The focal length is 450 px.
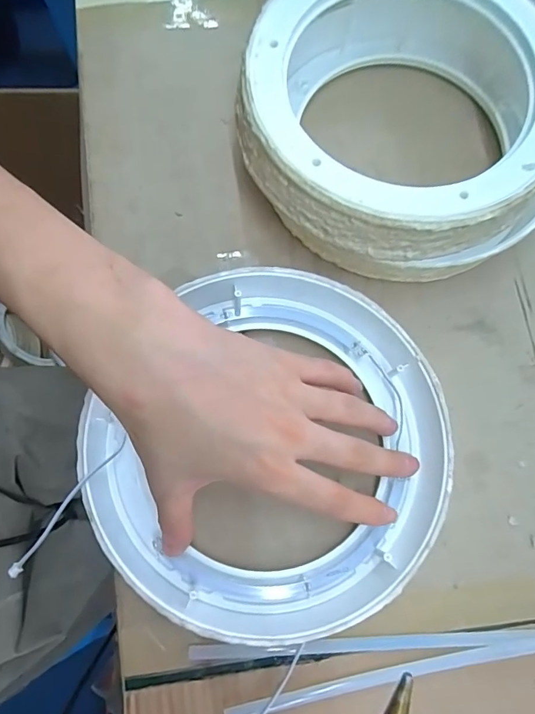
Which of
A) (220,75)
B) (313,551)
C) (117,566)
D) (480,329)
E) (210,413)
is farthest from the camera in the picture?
(220,75)

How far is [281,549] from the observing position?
0.279 meters

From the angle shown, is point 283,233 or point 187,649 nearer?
point 187,649

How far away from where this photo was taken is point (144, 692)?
0.821 ft

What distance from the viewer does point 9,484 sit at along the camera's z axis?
356 millimetres

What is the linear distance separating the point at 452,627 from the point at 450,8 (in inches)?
17.06

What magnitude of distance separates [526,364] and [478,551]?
0.130m

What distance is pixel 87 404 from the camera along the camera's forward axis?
262 mm

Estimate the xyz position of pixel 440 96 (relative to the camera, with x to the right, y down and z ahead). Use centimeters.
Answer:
(13.0, -19.7, 36.9)

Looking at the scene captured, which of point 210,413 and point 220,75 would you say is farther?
point 220,75

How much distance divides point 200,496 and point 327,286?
15.6cm

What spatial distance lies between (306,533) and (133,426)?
0.142m

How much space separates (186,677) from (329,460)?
15.7cm

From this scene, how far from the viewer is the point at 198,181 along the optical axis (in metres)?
0.345

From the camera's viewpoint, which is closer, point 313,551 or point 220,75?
point 313,551

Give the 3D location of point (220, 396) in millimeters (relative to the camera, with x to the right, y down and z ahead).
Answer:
(-21, 18, 201)

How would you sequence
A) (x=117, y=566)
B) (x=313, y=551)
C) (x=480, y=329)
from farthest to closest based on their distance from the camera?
1. (x=480, y=329)
2. (x=313, y=551)
3. (x=117, y=566)

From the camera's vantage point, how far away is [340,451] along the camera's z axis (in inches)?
9.83

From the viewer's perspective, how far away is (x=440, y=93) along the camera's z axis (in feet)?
1.212

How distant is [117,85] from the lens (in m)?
0.367

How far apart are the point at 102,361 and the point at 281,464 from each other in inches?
4.01

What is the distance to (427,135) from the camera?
1.189 ft

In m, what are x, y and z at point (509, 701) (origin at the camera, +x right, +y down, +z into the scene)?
(0.142, 0.204, 0.267)
